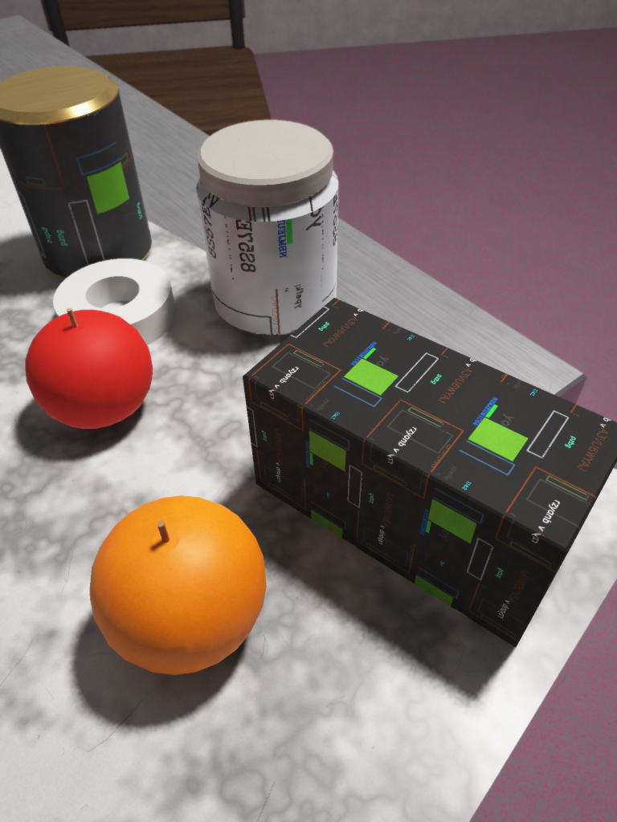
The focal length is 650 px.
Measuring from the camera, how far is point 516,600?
23.6 cm

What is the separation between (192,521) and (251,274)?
16.5 cm

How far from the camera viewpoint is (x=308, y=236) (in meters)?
0.340

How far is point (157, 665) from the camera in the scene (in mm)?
224

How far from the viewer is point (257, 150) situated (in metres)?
0.334

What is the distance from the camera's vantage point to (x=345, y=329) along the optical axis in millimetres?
276

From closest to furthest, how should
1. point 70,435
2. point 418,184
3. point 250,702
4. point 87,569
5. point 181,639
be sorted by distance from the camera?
1. point 181,639
2. point 250,702
3. point 87,569
4. point 70,435
5. point 418,184

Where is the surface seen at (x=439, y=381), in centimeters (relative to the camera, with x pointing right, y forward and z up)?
(5.1, 25.4, 1.1)

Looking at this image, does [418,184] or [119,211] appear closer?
[119,211]

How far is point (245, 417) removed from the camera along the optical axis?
34.3 cm

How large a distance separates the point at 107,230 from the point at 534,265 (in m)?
1.464

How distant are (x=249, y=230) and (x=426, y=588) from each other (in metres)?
0.193

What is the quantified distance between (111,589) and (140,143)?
46.5 centimetres

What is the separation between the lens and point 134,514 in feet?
0.781

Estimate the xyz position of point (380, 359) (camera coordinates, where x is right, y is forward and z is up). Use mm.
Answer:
(29, 264, 21)

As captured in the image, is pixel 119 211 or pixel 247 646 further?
pixel 119 211

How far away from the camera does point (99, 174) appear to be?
1.241 ft
